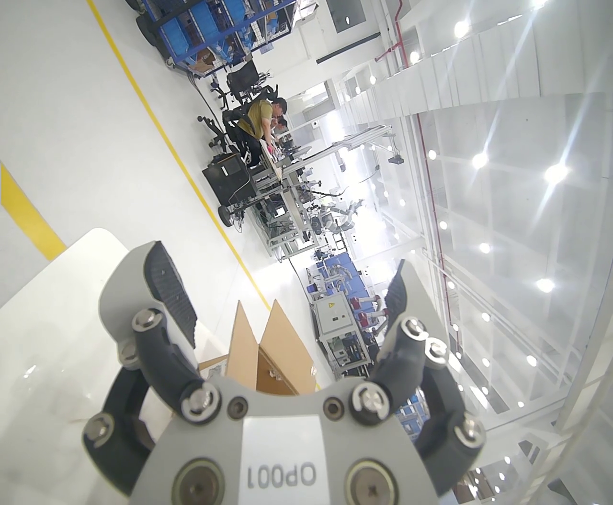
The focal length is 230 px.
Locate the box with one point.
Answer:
(267, 354)

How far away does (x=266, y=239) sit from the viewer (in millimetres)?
4272

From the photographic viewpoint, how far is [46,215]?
846 mm

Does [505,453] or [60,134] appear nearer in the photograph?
[60,134]

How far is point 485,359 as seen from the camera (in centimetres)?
561.9

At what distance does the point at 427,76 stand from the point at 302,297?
14.891 feet

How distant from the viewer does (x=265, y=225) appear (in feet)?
14.379

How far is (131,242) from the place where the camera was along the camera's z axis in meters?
1.241

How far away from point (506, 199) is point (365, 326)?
3.482 metres

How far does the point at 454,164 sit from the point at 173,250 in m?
5.090

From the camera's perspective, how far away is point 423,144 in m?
4.916

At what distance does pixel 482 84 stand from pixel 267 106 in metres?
2.538

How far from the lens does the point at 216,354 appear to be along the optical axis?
59.3 cm

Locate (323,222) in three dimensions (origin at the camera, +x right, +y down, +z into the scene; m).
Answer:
(0.671, -0.532, 4.694)

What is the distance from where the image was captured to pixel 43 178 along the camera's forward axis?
876 millimetres

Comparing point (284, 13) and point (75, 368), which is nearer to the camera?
point (75, 368)

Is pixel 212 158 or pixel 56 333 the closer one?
pixel 56 333

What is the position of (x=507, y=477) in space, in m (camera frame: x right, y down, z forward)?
(5.386, 5.706, 4.882)
